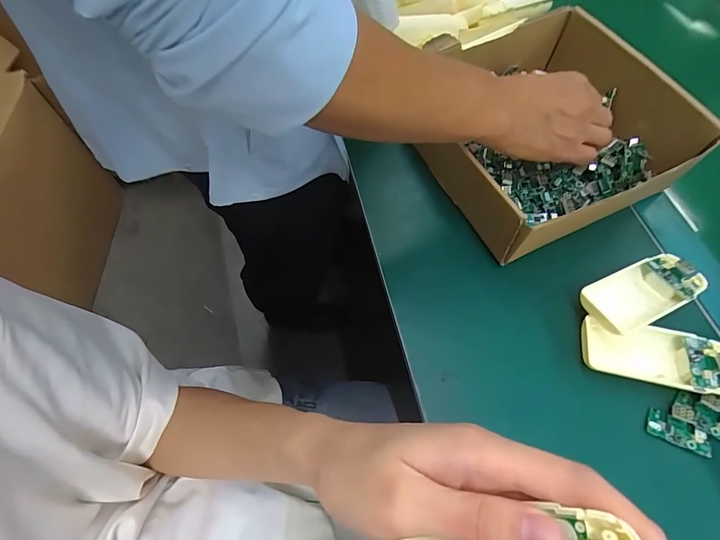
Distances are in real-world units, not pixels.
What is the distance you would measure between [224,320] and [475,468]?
3.466 feet

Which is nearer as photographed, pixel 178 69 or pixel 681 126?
pixel 178 69

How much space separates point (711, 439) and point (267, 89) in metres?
0.37

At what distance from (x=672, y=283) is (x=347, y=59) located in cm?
31.3

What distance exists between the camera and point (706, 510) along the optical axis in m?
0.25

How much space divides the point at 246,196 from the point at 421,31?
0.884 ft

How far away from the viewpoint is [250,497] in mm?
344

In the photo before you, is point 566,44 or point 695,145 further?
point 566,44

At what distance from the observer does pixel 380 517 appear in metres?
0.15

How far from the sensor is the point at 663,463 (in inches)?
10.49

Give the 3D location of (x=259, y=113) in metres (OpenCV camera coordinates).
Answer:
(-0.050, -0.079, 0.193)

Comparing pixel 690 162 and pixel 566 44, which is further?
pixel 566 44

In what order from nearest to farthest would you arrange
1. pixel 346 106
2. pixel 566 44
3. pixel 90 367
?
1. pixel 346 106
2. pixel 90 367
3. pixel 566 44

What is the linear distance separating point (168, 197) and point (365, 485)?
1315 millimetres

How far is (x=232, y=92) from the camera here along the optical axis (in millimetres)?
180

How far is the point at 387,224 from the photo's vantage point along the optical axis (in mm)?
392

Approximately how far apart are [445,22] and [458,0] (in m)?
0.03

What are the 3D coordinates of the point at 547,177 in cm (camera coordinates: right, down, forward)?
(17.9, -8.8, 36.0)

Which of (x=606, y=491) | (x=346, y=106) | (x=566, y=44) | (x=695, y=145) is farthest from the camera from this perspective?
(x=566, y=44)

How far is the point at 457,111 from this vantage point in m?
0.25

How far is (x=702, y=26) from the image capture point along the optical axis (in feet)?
2.80

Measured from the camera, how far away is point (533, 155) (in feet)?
1.02

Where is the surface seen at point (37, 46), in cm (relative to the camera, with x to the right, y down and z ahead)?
(-24.1, -16.7, 28.9)
